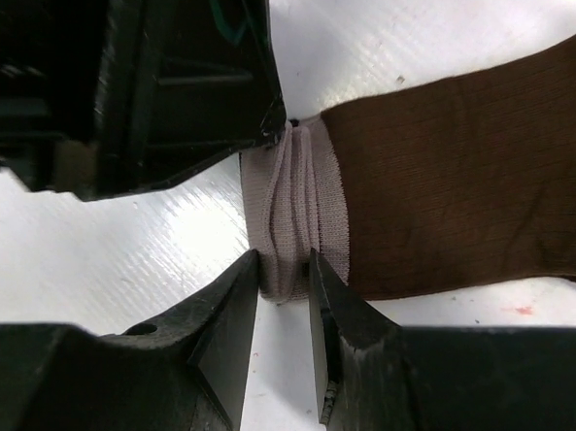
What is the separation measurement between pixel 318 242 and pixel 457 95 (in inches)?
3.08

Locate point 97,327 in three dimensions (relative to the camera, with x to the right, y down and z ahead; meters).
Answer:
(-0.086, 0.051, 0.174)

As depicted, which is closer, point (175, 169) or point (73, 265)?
point (175, 169)

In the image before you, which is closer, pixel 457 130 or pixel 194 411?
pixel 194 411

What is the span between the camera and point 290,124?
152 millimetres

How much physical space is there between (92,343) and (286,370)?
135 millimetres

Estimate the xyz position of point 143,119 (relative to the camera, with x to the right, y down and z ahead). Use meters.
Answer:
(-0.026, -0.017, 0.070)

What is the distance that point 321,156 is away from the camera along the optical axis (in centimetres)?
14.9

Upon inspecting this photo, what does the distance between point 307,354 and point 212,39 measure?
0.411 feet

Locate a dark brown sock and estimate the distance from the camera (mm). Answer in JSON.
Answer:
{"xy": [463, 159], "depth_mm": 144}

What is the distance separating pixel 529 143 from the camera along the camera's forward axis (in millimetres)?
139

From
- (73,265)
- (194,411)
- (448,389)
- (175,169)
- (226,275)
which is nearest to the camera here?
(448,389)

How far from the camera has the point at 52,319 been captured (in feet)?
0.581

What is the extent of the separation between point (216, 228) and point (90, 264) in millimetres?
61

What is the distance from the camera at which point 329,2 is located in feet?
0.503

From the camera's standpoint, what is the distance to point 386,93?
0.493 feet

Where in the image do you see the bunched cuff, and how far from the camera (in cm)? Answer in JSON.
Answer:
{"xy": [299, 197], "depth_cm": 14.7}

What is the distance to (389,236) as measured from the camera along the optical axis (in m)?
0.148

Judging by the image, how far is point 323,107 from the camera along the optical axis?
15.6cm
